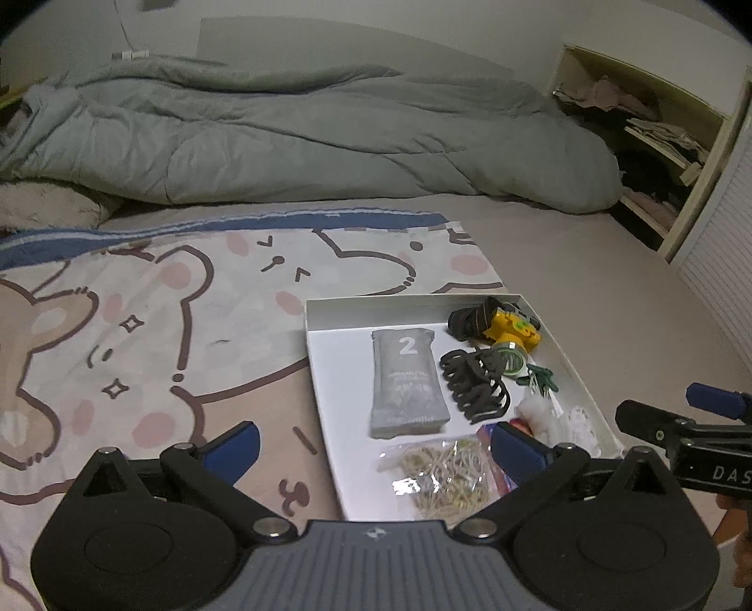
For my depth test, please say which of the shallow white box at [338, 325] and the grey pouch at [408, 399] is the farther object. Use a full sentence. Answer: Of the shallow white box at [338, 325] and the grey pouch at [408, 399], the more remote from the camera is the shallow white box.
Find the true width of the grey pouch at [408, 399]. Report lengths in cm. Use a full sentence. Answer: The grey pouch at [408, 399] is roughly 7.1 cm across.
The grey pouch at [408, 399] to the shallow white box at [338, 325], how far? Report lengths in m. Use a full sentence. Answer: The Euclidean distance from the grey pouch at [408, 399] to the shallow white box at [338, 325] measures 0.137 m.
